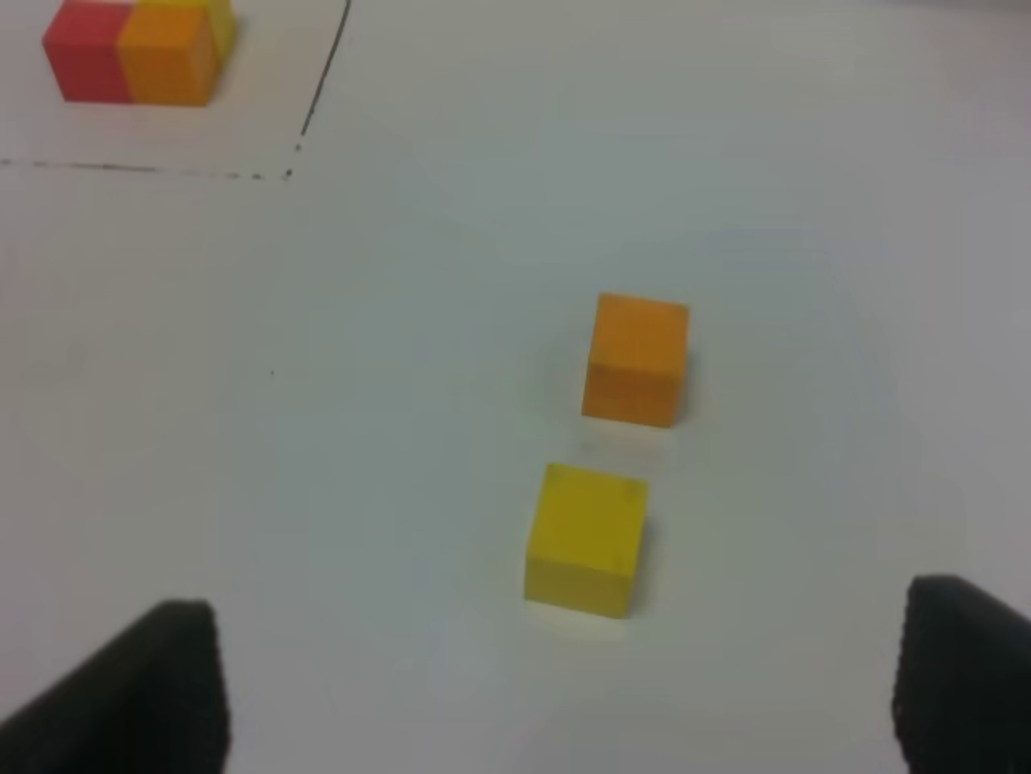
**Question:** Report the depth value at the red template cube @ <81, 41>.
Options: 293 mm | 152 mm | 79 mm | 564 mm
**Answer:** 564 mm

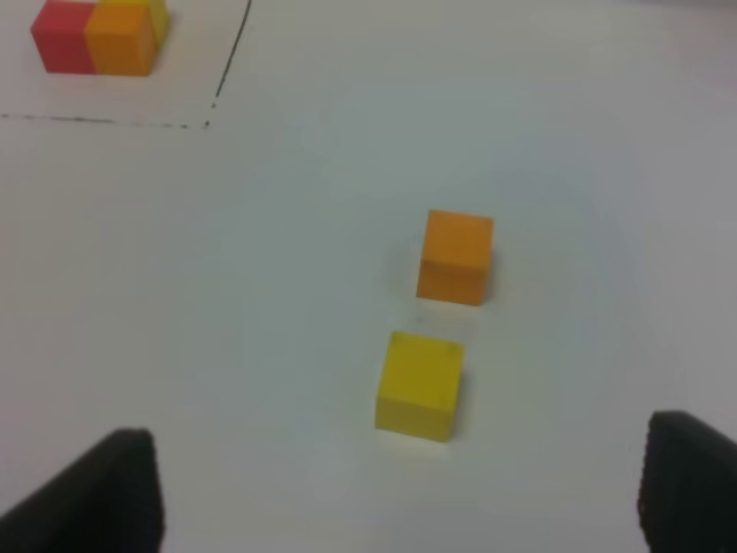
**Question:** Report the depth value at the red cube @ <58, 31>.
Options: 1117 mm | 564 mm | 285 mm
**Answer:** 564 mm

